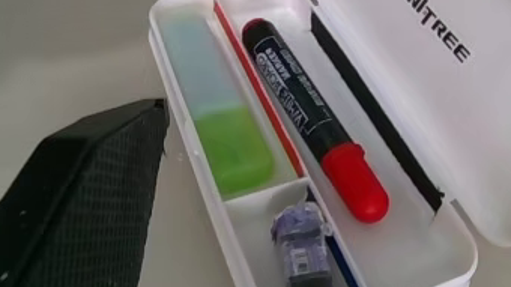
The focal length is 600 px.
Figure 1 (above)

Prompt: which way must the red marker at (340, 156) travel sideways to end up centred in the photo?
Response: left

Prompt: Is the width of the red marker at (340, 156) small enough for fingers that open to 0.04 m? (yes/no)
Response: yes

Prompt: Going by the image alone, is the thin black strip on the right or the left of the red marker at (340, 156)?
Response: right

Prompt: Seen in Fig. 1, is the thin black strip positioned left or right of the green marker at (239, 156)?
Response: right

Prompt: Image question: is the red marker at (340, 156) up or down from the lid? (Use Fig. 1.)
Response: down

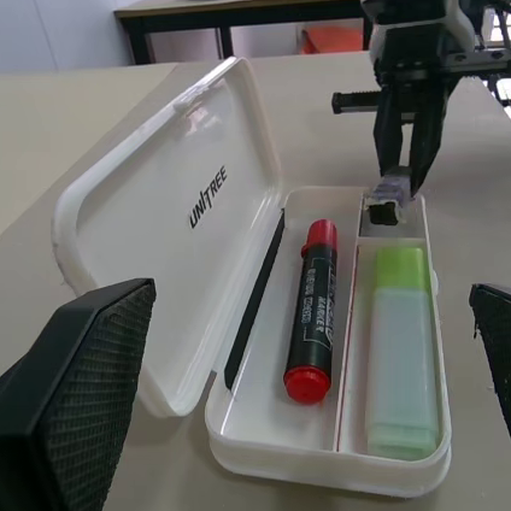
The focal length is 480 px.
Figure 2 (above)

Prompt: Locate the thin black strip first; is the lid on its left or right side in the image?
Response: right

